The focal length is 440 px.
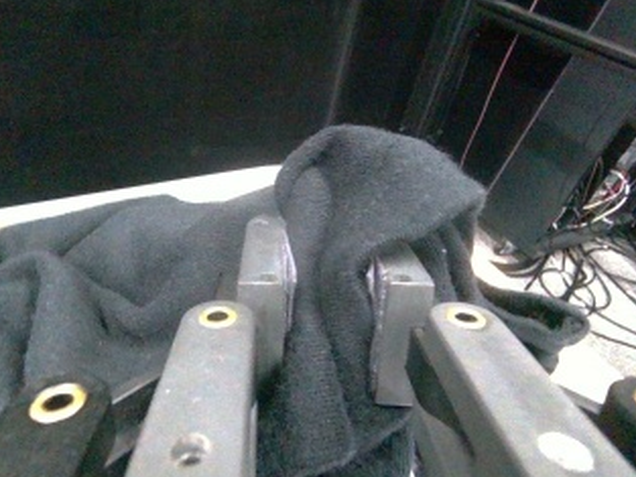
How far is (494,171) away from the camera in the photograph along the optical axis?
4.052 feet

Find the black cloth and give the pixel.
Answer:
(106, 289)

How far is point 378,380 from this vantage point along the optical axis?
0.082m

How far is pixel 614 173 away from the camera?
1.507 m

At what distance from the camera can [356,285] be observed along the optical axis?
0.280ft

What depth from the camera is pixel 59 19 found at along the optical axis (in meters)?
0.724

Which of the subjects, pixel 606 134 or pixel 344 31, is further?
pixel 606 134

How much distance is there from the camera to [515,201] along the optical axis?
1.314m

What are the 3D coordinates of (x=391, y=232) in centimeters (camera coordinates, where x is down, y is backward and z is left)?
(-0.1, -8.7, -1.4)

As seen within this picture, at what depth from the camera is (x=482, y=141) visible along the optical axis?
4.013 feet

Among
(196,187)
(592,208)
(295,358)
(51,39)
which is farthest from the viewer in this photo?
(592,208)

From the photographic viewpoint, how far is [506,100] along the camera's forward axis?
1143 millimetres

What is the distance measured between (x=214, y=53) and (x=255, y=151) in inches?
11.25

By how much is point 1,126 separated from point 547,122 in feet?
4.003

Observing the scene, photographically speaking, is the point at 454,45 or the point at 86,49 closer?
the point at 86,49

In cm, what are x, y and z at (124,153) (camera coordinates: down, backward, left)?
(-19.0, -94.7, 42.9)

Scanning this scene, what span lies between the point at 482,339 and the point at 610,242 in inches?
74.69

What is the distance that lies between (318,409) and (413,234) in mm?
37
